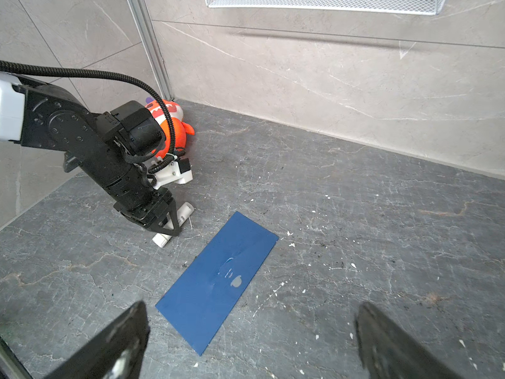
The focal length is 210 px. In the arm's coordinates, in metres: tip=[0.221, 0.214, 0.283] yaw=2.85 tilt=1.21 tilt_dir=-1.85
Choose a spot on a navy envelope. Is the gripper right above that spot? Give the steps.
Navy envelope: at (200, 299)
Where the gripper would land: (262, 370)
Offset right in the image ~ -0.100 m
Offset up in the image ~ 0.090 m
Image right, in the arm's axes = (cos(yaw), sin(yaw)) = (cos(2.85), sin(2.85)) = (-0.958, 0.287)
Image up, in the arm's axes = (-sin(yaw), cos(yaw)) = (-0.287, -0.958)
Move = offset right * image right + offset up * image up = -0.100 * (-0.958, 0.287) + 0.090 * (-0.287, -0.958) = (0.070, -0.115) m
New position = tip + move = (0.221, 0.214) + (0.070, -0.115) = (0.291, 0.099) m
Distance to move = sqrt(0.070**2 + (-0.115)**2) = 0.135 m
Lined up (within 0.02 m)? 0.135 >= 0.02, so no
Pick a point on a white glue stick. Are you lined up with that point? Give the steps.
White glue stick: at (185, 209)
Where the gripper would land: (262, 370)
Offset right in the image ~ -0.156 m
Offset up in the image ~ 0.260 m
Image right, in the arm's axes = (cos(yaw), sin(yaw)) = (cos(2.85), sin(2.85)) = (-0.958, 0.287)
Image up, in the arm's axes = (-sin(yaw), cos(yaw)) = (-0.287, -0.958)
Move = offset right * image right + offset up * image up = -0.156 * (-0.958, 0.287) + 0.260 * (-0.287, -0.958) = (0.075, -0.294) m
New position = tip + move = (0.221, 0.214) + (0.075, -0.294) = (0.296, -0.080) m
Distance to move = sqrt(0.075**2 + (-0.294)**2) = 0.303 m
Lined up (within 0.02 m)? 0.303 >= 0.02, so no
